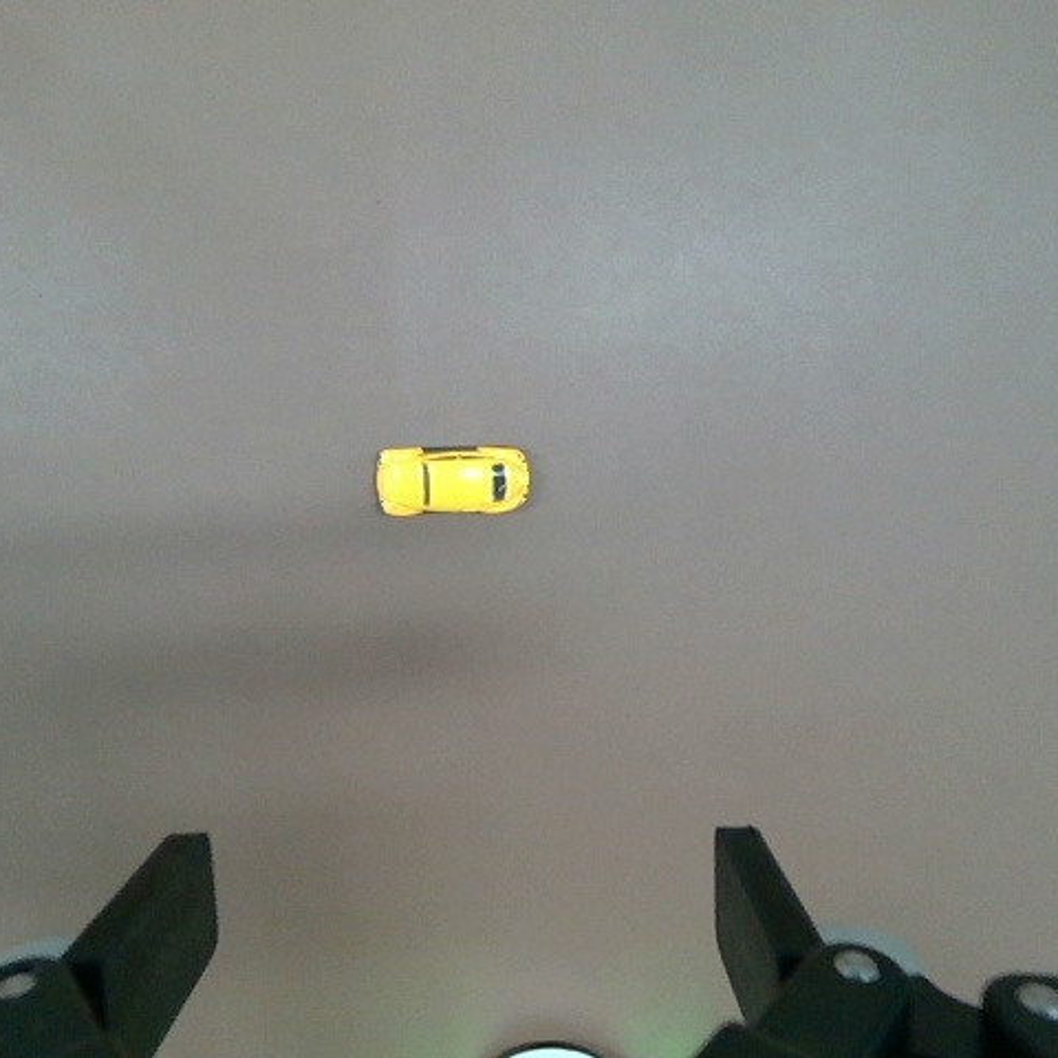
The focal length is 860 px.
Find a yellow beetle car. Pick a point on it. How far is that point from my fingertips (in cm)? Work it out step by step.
Where the fingertips would meet: at (467, 843), depth ~ 16.4 cm
Yellow beetle car: at (481, 479), depth ~ 57.8 cm
Forward = object depth - fingertip depth = 57.8 - 16.4 = 41.4 cm
Right of the fingertips ~ -1.7 cm
Down from the fingertips ~ -9.6 cm
Distance = sqrt(forward**2 + right**2 + down**2) = sqrt(41.4**2 + (-1.7)**2 + (-9.6)**2) = 42.5 cm
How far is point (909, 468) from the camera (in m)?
0.602
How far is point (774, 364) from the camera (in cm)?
59.1
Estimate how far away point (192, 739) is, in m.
0.649
